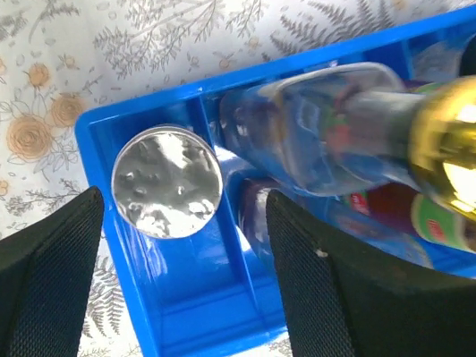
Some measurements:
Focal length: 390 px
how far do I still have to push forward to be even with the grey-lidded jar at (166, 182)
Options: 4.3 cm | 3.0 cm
3.0 cm
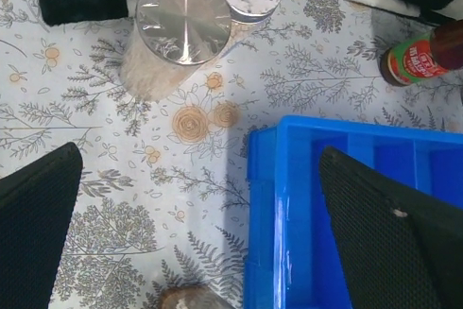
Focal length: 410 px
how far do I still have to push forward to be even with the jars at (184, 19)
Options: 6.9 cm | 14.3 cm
14.3 cm
